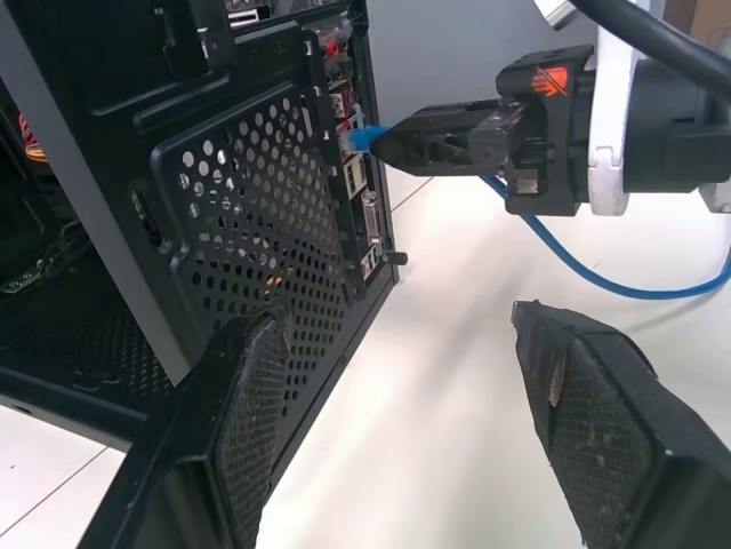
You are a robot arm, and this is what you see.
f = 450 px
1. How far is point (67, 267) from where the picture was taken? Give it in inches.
16.7 inches.
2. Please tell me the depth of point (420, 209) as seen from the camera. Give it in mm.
430 millimetres.
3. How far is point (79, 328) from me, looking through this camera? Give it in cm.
34.0 centimetres.
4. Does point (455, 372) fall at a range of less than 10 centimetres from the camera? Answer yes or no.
No.
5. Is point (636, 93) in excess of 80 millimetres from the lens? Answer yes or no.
Yes.
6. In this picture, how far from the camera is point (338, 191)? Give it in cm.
24.4 centimetres.
